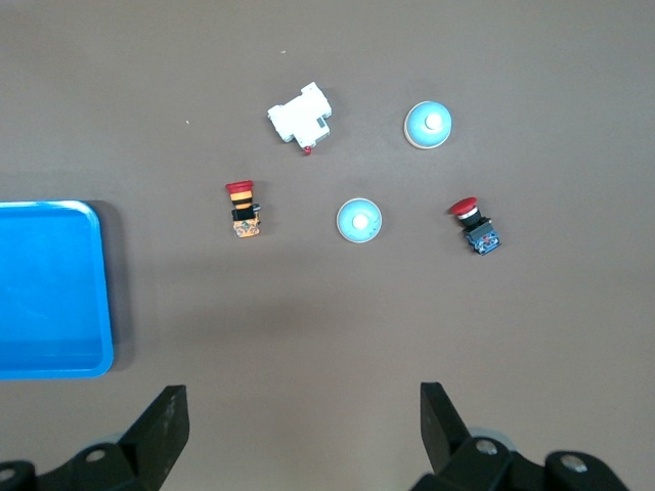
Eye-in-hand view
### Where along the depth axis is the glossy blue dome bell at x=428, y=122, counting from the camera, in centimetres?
around 52.2 cm

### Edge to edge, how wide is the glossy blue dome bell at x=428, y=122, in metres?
around 0.061 m

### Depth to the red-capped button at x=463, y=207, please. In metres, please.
around 0.541 m

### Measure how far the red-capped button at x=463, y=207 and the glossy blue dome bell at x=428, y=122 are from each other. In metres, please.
around 0.124 m

